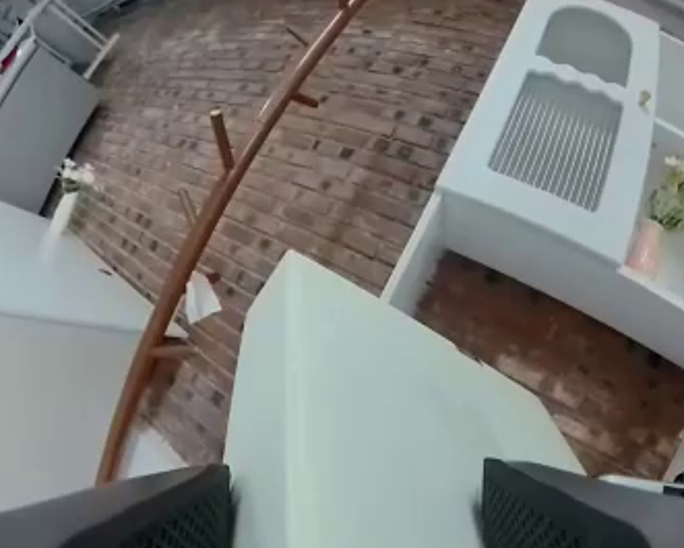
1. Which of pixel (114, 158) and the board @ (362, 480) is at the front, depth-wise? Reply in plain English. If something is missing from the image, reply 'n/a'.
The board @ (362, 480) is closest.
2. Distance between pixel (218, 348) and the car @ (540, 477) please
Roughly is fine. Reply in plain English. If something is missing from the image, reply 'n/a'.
n/a
